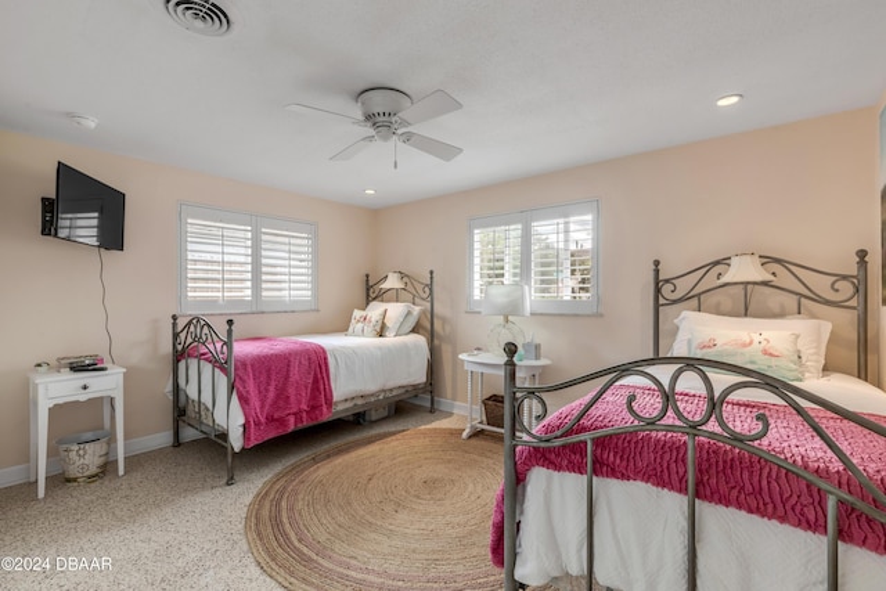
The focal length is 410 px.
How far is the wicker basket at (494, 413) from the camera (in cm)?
375.2
